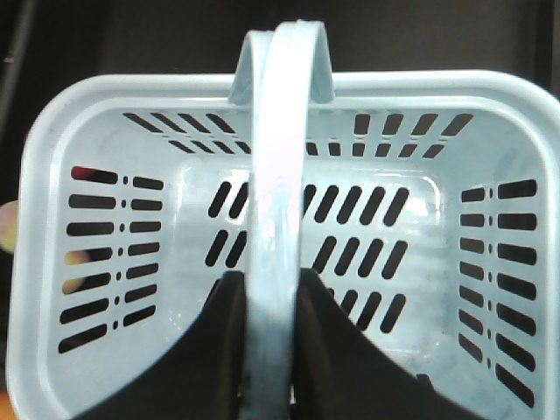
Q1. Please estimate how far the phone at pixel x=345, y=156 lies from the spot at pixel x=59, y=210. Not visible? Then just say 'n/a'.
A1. n/a

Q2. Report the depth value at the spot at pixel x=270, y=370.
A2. 10.2 cm or so.

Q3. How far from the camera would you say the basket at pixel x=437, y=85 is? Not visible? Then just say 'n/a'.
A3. About 19.7 cm.

